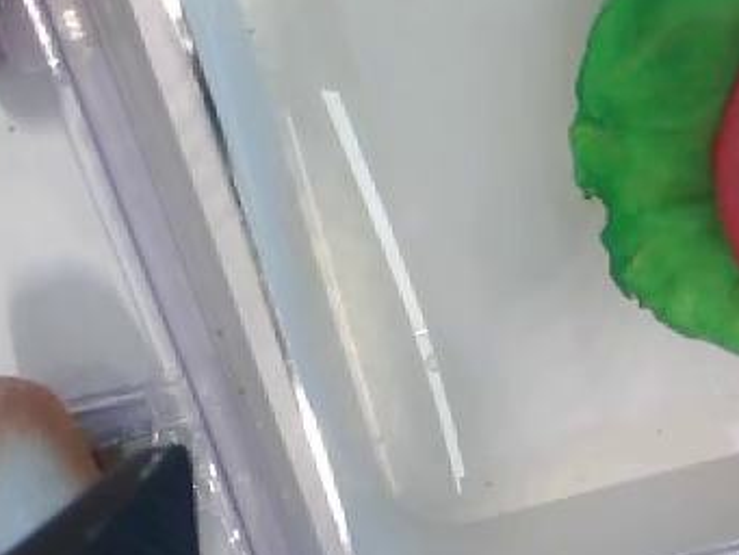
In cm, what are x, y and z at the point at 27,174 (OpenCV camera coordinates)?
(-7.4, -2.3, 24.0)

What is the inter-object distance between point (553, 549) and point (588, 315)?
0.064 m

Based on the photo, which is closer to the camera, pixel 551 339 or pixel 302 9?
pixel 302 9

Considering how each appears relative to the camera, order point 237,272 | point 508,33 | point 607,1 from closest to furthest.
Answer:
point 607,1 < point 508,33 < point 237,272

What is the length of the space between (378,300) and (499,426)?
0.047 metres

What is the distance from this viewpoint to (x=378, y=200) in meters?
0.244

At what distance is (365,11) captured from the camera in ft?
0.741

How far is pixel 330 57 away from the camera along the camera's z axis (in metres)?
0.230

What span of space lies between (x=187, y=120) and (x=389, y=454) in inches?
3.85

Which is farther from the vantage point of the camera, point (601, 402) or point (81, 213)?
point (601, 402)

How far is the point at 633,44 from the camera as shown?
0.685ft

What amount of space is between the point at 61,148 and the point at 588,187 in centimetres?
11.4

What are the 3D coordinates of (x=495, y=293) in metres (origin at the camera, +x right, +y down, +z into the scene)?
(0.030, 0.004, 0.254)

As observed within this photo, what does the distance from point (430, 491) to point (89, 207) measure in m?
0.110

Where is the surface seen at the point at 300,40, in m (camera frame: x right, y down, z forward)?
(-0.015, -0.051, 0.228)

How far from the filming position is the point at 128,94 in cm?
23.2

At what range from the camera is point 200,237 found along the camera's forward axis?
245 millimetres

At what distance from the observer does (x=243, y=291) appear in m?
0.251

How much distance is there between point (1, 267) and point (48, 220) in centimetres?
1.6

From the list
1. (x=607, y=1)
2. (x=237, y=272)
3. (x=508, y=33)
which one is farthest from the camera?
(x=237, y=272)

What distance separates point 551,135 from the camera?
0.238 metres

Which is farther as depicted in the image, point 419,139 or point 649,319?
point 649,319

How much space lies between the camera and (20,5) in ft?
0.732
